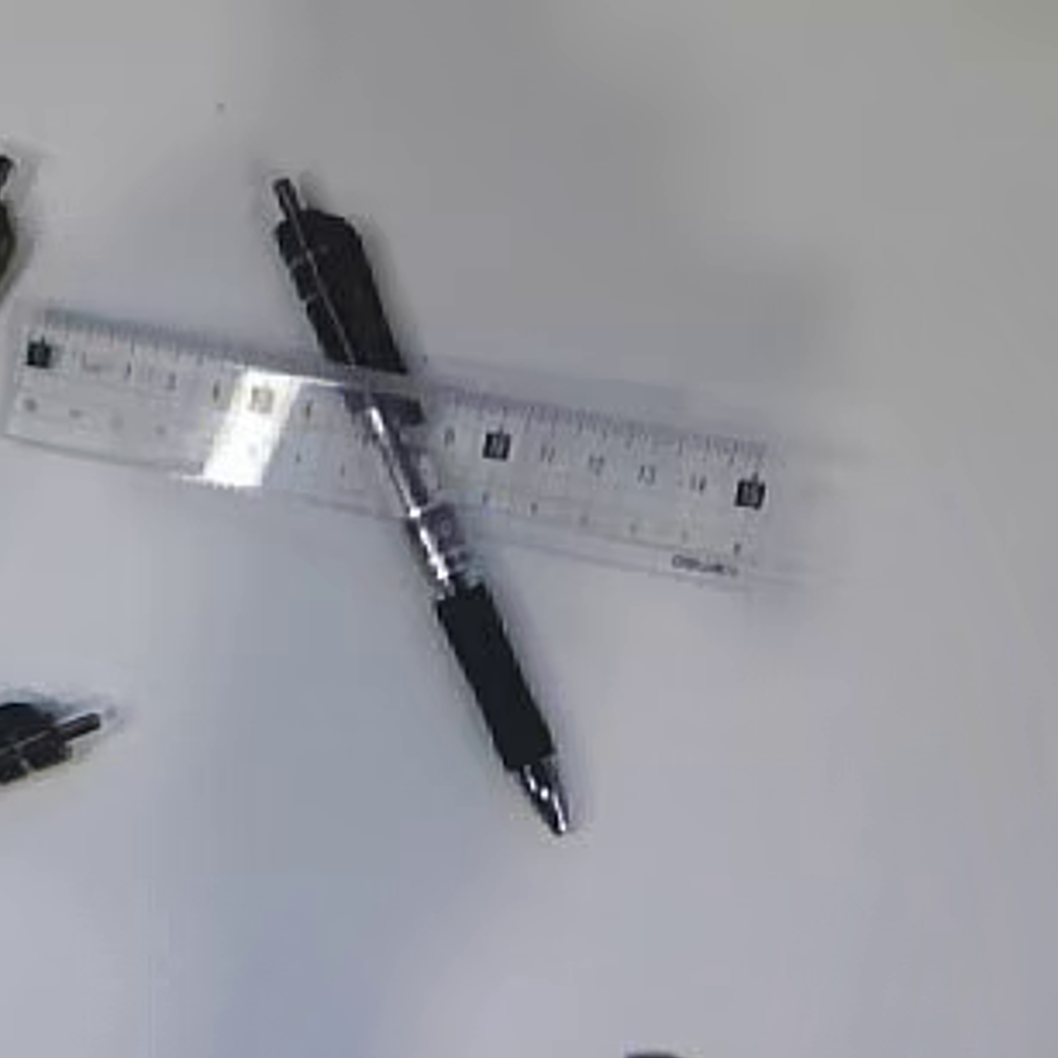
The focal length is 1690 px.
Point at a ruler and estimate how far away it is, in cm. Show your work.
Position in the image: (622, 491)
Endpoints: (12, 376), (774, 517)
Size in the image = √((774 − 12)² + (517 − 376)²) = 775 px
True size ≈ 16.2 cm
Depth = focal length × true size ÷ size in the image = 1690 × 16.2 ÷ 775 = 35.3 cm
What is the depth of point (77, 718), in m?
0.360
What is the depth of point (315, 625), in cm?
35.6
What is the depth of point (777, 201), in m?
0.347
